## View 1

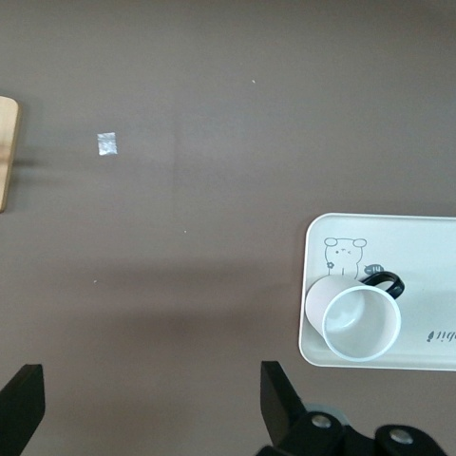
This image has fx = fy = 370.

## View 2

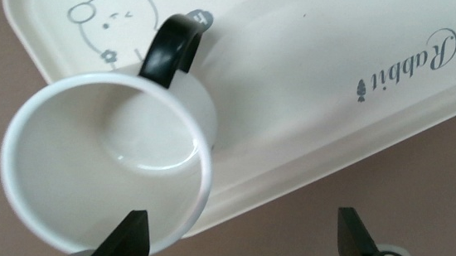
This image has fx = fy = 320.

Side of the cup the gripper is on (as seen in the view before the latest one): left
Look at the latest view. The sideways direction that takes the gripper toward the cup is left.
